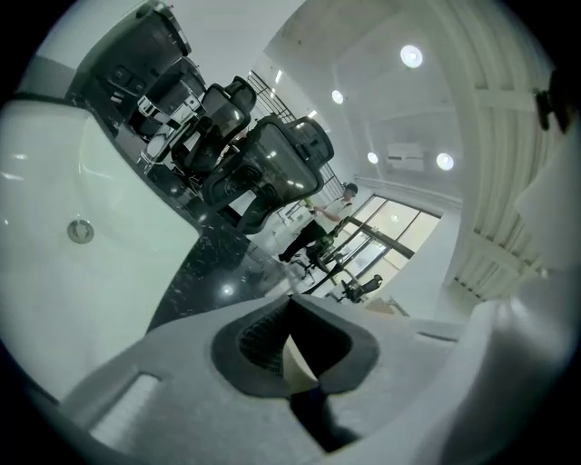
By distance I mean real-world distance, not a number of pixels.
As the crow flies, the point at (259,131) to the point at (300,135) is 0.7 ft.
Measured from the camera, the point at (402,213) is 14.3 ft away.
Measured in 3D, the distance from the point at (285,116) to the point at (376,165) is 13.9 ft.
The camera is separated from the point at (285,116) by 14.8 ft.
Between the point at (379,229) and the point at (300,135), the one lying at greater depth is the point at (379,229).
